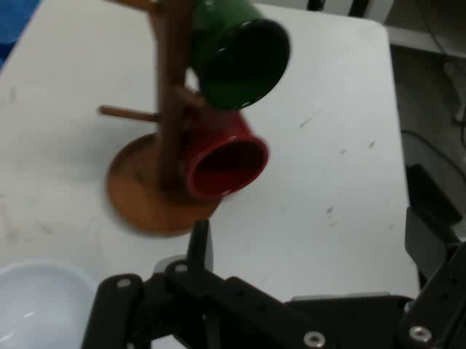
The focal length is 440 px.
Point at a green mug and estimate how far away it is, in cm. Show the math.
Position in the image: (240, 57)
Endpoints: (192, 54), (289, 54)
Size in the image = 289 - 192 = 97 px
True size ≈ 8.6 cm
Distance = focal length * true size / size in the image = 440 * 8.6 / 97 = 39.0 cm
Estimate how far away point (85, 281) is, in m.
0.423
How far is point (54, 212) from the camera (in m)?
0.523
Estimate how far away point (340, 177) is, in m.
0.598
